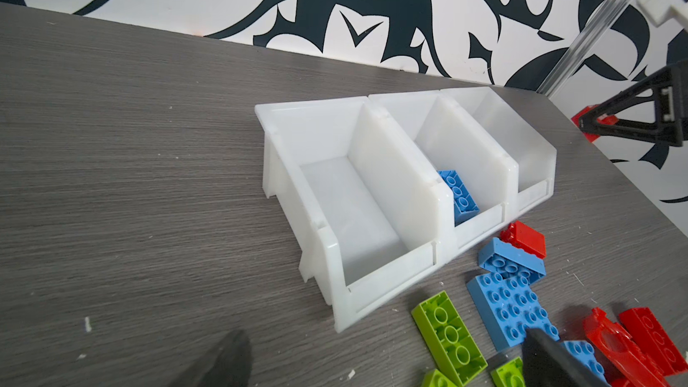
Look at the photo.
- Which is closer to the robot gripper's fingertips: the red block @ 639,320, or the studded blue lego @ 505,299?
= studded blue lego
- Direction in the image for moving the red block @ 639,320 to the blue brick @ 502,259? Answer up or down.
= up
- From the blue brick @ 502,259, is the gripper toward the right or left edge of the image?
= left
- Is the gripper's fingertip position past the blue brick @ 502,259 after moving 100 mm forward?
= no
